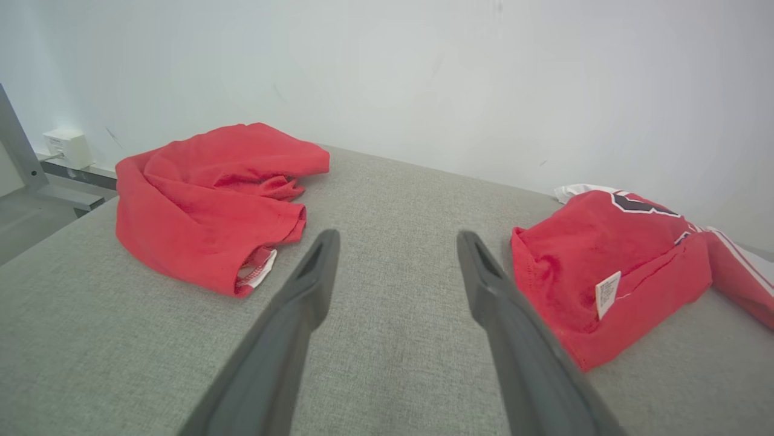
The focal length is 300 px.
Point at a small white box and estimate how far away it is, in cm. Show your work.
Position in the image: (65, 141)
Edge pixels: (61, 129), (75, 168)
Size in pixels = sqrt((75 - 61)^2 + (168 - 129)^2) = 41 px
Real size ≈ 10.2 cm
Depth = focal length * real size / size in pixels = 300 * 10.2 / 41 = 74.6 cm
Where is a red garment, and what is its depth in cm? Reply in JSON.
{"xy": [208, 189], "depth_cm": 25.6}
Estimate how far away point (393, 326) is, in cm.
20.5
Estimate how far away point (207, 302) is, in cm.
20.2
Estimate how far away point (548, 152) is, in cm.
59.4
